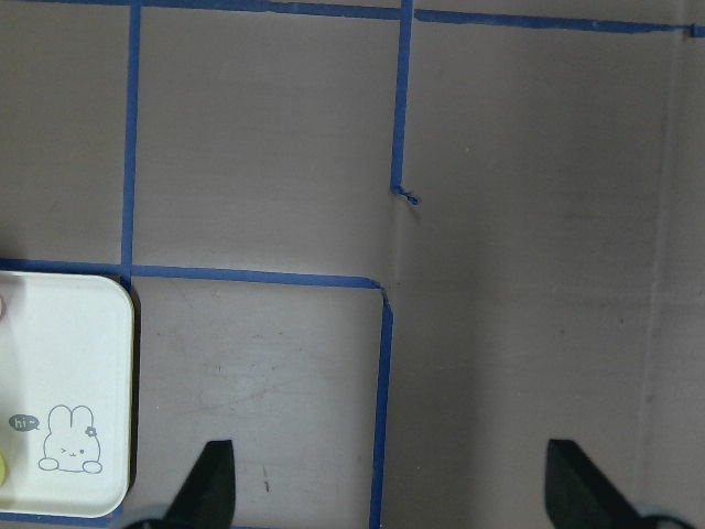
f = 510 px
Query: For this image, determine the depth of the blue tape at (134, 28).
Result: 45.5 centimeters
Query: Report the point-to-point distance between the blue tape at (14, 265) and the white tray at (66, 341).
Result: 8.4 centimeters
